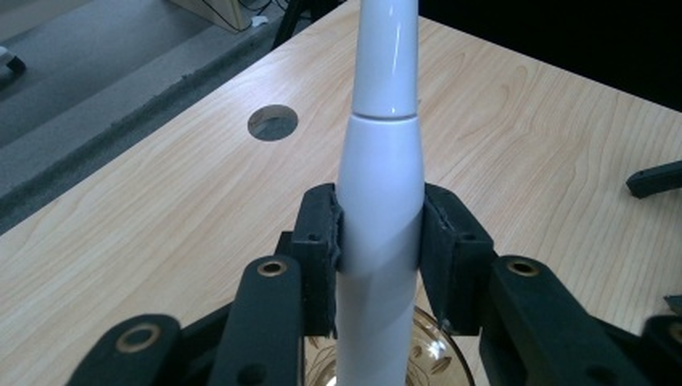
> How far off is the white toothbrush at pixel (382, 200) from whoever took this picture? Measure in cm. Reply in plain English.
From where the picture was taken, the white toothbrush at pixel (382, 200) is about 8.9 cm away.
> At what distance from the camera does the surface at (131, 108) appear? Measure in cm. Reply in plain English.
The distance between the lens and the surface at (131, 108) is 124.3 cm.
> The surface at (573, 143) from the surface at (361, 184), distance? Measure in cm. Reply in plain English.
The 3D distance between the surface at (573, 143) and the surface at (361, 184) comes to 30.8 cm.
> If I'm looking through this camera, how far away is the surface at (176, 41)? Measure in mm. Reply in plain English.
Relative to the camera, the surface at (176, 41) sits at a depth of 1462 mm.
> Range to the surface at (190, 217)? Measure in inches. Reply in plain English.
Along the camera's viewing axis, the surface at (190, 217) is 11.1 in out.
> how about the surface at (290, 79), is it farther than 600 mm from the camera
no
